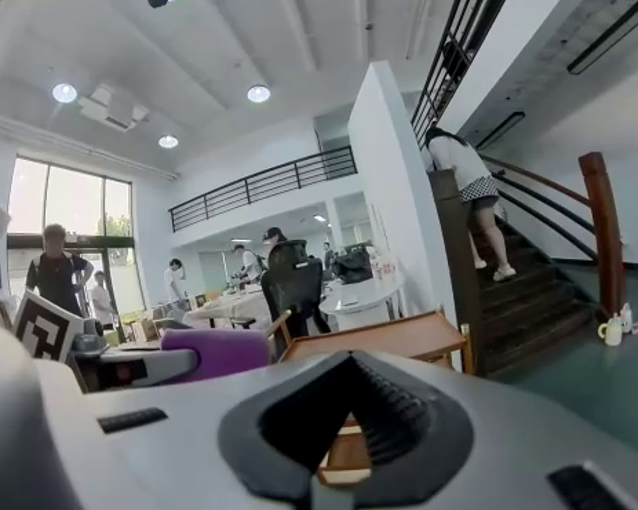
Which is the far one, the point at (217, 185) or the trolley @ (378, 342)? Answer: the point at (217, 185)
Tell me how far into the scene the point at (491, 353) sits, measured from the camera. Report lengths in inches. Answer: 38.4 in
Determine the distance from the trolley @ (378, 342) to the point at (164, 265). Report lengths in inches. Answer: 257.3 in
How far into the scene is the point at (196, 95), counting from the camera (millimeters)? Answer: 4158 mm
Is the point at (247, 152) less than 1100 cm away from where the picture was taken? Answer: yes
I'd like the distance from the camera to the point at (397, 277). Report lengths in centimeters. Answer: 124.0 cm
